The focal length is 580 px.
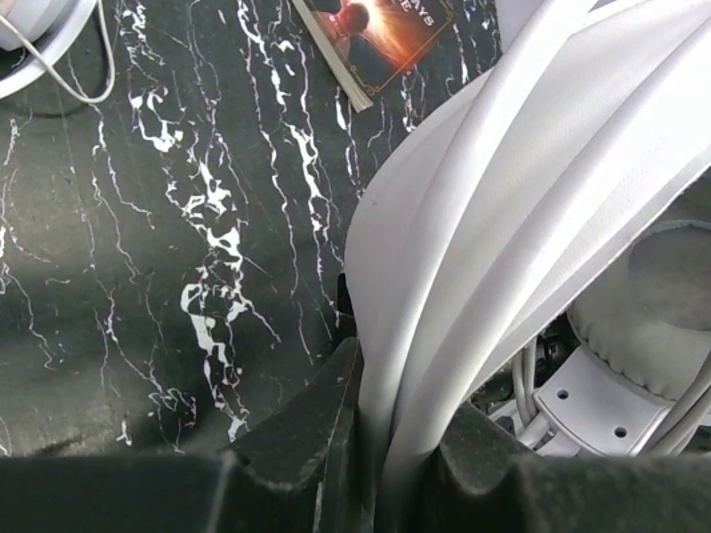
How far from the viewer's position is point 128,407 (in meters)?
0.371

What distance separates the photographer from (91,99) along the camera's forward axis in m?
0.351

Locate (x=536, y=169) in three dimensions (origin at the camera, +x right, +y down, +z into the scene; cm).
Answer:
(2.7, -1.4, 8.4)

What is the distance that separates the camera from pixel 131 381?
14.72 inches

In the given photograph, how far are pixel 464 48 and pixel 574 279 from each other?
690 mm

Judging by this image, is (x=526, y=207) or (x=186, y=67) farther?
(x=186, y=67)

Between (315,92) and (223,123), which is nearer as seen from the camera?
(223,123)

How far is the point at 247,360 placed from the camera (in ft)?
1.435

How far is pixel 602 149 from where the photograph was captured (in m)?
0.078

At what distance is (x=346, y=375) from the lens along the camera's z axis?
0.382 ft

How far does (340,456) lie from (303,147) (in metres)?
0.439

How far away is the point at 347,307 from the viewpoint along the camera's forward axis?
0.518m

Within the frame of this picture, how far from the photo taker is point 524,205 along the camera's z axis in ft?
0.277

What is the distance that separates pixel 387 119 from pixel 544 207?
1.732ft

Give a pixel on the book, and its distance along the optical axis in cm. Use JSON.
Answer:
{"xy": [374, 16], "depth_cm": 56.7}

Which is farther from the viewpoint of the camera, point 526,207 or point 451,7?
point 451,7

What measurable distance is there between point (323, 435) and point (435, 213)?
37mm

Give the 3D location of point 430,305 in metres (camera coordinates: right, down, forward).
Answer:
(0.012, 0.006, 0.090)
